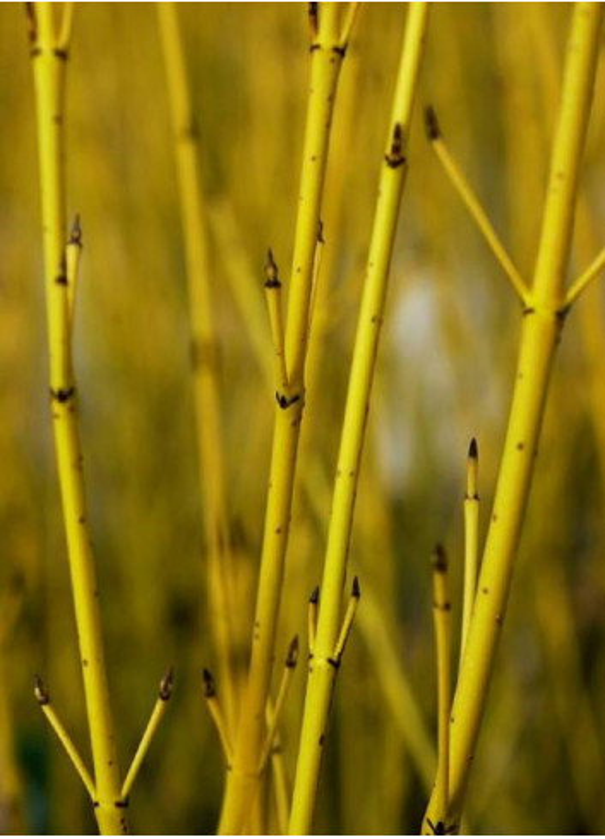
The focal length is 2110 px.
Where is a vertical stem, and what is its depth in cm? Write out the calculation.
Pixel: (288, 422)
Edges: (240, 827), (336, 4)
Apparent size = sqrt((336 - 240)^2 + (827 - 4)^2) = 829 px
Real size ≈ 19.0 cm
Distance from the camera = focal length * real size / apparent size = 2110 * 19.0 / 829 = 48.4 cm
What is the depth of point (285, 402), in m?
0.487
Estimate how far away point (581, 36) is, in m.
0.451
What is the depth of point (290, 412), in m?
0.488
